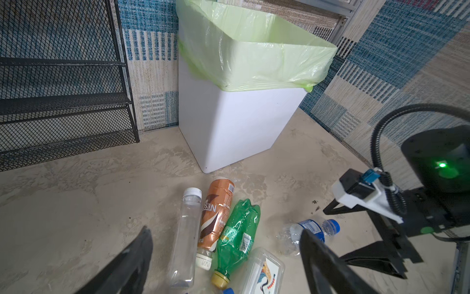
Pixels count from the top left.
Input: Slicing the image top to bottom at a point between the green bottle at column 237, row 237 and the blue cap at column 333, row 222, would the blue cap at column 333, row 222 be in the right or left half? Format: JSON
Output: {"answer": "right"}
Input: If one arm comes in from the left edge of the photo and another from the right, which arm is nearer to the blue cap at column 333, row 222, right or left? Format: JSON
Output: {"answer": "right"}
